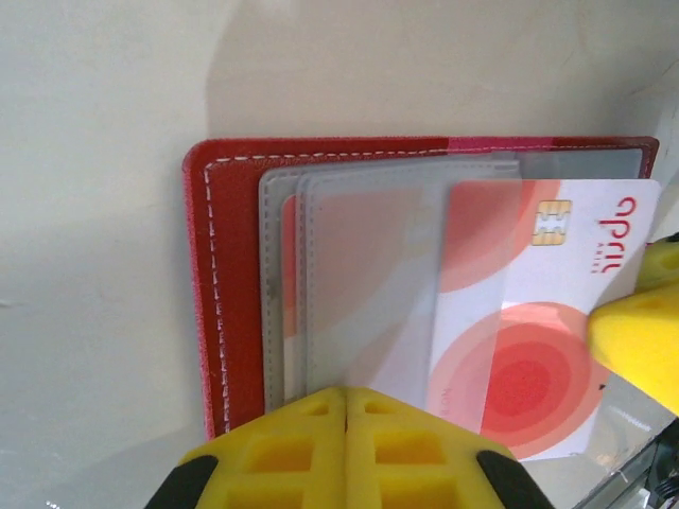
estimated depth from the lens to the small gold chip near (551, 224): 100 mm.
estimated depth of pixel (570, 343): 115 mm.
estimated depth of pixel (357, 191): 79 mm.
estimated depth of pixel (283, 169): 74 mm.
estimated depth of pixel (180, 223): 72 mm.
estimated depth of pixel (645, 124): 147 mm.
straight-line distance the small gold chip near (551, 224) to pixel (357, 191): 52 mm.
